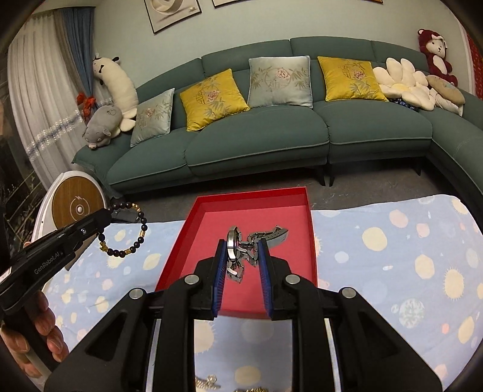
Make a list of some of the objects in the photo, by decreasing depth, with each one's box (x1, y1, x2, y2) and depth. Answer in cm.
1. white long plush toy: [93, 57, 139, 132], 131.4 cm
2. light gray embroidered pillow: [130, 88, 175, 147], 117.6 cm
3. yellow pillow: [180, 69, 250, 131], 107.3 cm
4. gray plush toy: [82, 105, 123, 150], 100.7 cm
5. light gray embroidered pillow: [248, 56, 313, 108], 96.2 cm
6. yellow pillow: [318, 57, 388, 102], 84.9 cm
7. green sofa: [73, 36, 483, 198], 79.8 cm
8. red box: [156, 187, 317, 318], 41.7 cm

